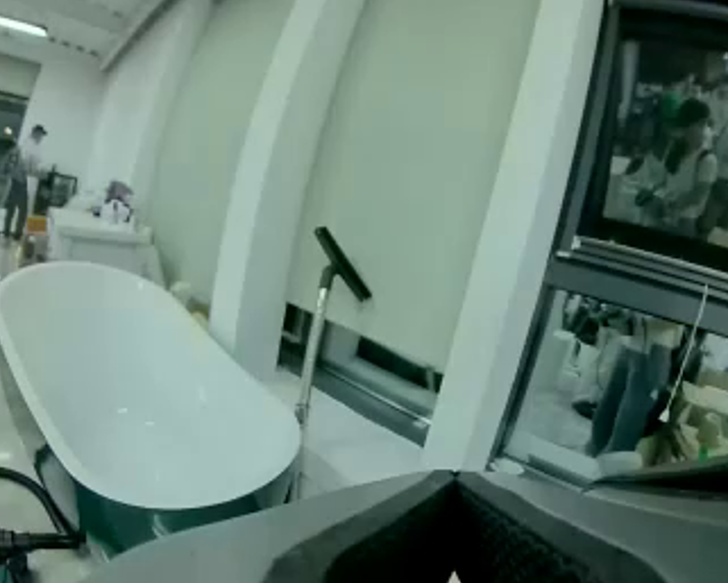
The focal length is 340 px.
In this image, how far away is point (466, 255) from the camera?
0.847m

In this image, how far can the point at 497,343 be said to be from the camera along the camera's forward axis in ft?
1.901

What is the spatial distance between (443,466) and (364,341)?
1070 millimetres

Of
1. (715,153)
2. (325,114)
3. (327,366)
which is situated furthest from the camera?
(327,366)

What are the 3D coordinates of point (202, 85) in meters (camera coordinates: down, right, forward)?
(-1.336, -1.105, 2.069)

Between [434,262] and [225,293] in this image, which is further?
[225,293]

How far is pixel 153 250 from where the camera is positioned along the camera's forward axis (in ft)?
6.110

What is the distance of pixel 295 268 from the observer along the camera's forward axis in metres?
1.289

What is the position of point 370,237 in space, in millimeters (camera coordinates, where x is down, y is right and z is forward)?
(-168, 19, 1062)

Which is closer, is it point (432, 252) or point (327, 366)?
point (432, 252)

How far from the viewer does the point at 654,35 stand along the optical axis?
601mm

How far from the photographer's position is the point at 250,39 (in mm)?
1752

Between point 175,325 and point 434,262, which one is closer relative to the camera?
point 434,262

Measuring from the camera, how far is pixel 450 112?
2.948ft

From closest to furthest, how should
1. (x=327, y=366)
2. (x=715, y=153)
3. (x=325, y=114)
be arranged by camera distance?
(x=715, y=153), (x=325, y=114), (x=327, y=366)

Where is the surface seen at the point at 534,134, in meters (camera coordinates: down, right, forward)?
(-0.299, 0.304, 0.554)

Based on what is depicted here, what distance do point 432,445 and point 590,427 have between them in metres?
0.574

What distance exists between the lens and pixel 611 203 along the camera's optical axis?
69.4 centimetres

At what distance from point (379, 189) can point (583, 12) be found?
72.2 centimetres

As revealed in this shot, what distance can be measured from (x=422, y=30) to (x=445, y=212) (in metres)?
0.666

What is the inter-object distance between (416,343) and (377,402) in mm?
356

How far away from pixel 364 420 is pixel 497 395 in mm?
559

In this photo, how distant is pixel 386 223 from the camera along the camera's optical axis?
1022 millimetres
